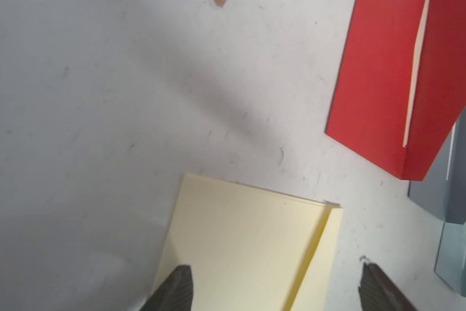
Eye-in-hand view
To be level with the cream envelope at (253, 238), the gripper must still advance 29 mm.
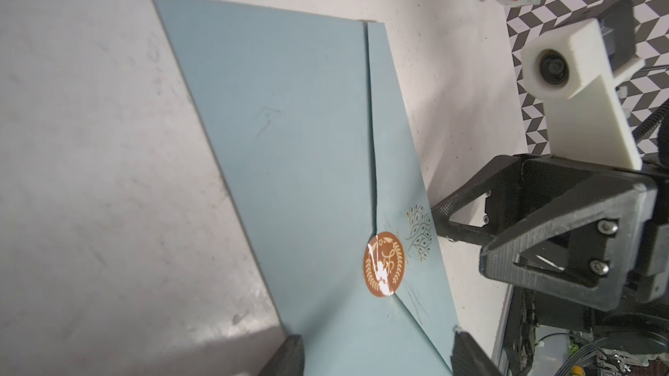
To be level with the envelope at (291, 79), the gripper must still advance 50 mm.
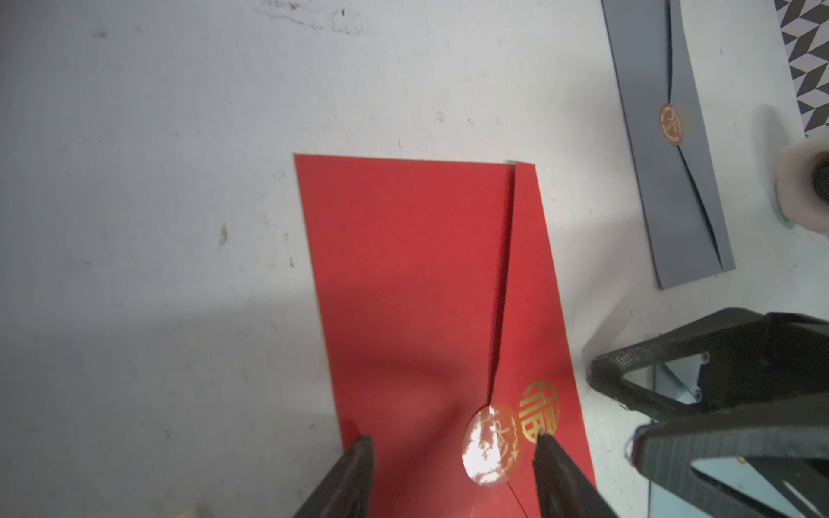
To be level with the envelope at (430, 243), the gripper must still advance 53 mm.
